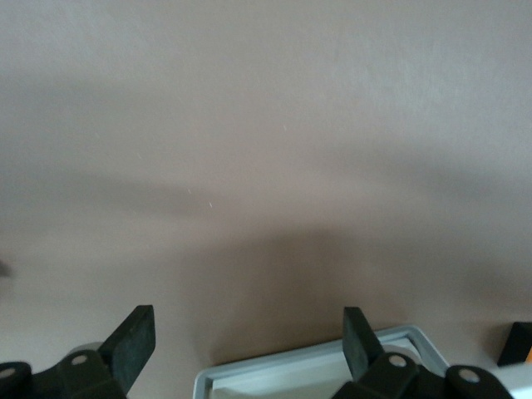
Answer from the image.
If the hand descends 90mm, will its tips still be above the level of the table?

yes

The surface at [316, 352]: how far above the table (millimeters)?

It's 16mm up.

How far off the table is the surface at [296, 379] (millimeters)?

Its height is 27mm.

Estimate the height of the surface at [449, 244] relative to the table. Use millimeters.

It's 0mm up.

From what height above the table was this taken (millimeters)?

It's 322mm up.

